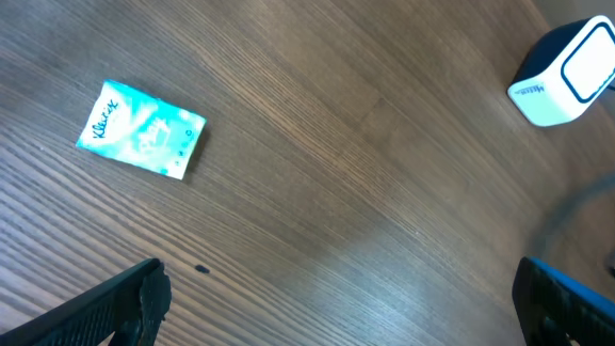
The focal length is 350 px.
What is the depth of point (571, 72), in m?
0.422
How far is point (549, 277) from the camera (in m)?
0.080
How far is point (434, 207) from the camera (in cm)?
41.3
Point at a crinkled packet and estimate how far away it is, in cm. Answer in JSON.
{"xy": [141, 131], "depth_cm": 25.1}
